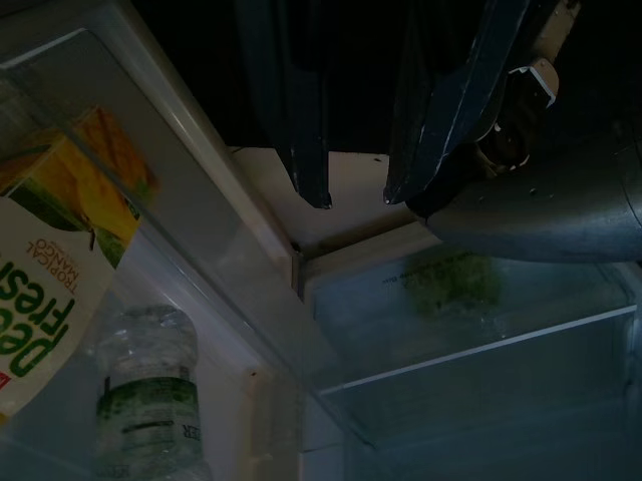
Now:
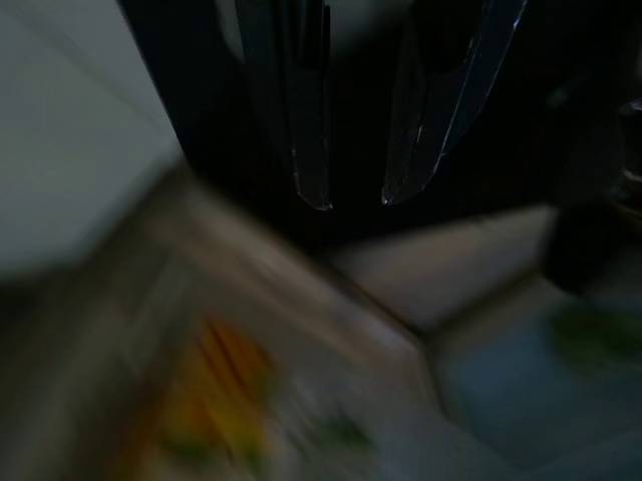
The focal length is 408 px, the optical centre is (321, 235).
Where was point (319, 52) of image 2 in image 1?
on the gripper
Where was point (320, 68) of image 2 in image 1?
on the gripper
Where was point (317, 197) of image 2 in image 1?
on the gripper
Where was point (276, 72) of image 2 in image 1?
on the gripper
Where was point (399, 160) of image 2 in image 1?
on the gripper
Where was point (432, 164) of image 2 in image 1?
on the gripper
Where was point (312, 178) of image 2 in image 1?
on the gripper
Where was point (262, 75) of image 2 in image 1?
on the gripper
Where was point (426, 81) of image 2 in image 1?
on the gripper
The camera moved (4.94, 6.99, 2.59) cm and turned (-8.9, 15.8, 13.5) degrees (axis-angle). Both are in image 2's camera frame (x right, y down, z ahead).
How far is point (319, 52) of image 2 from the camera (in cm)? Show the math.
Same point in image 1: it moves with the camera, so can't triangulate
Depth by eye ≈ 6.7 cm
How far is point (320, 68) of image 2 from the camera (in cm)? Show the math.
Same point in image 1: it moves with the camera, so can't triangulate
Depth by eye ≈ 6.9 cm
